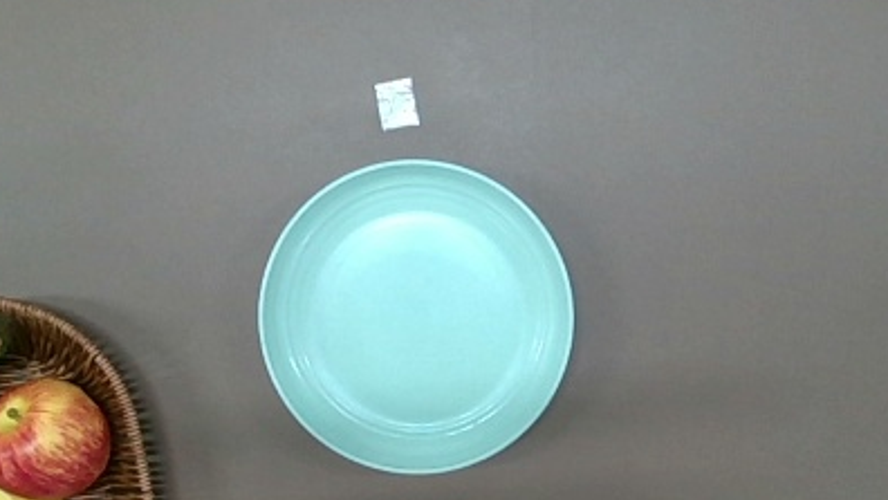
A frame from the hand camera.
Quick one: is the plate at [415, 301] under 40 centimeters wide?
(A) No (B) Yes
Answer:
B
